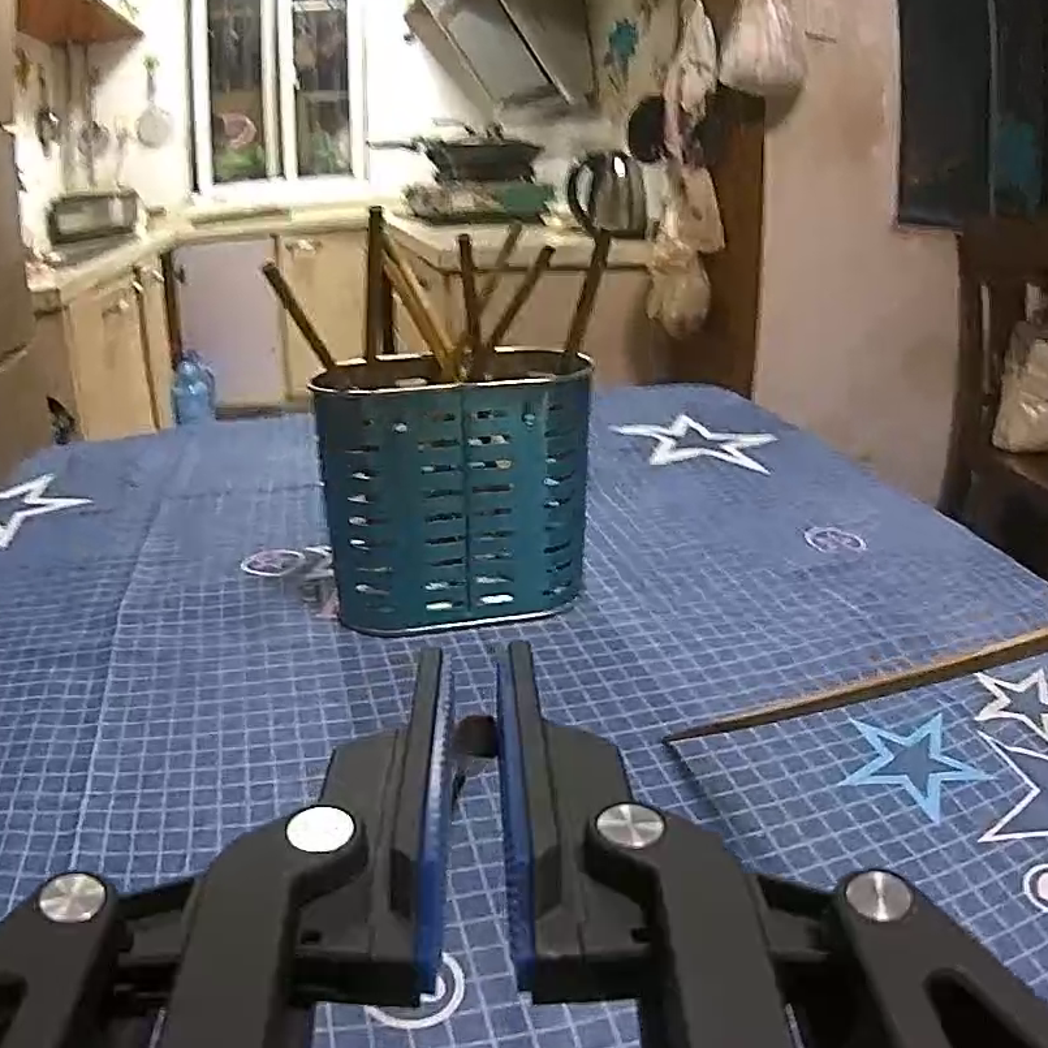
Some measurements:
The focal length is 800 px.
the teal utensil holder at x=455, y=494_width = 5.7 in
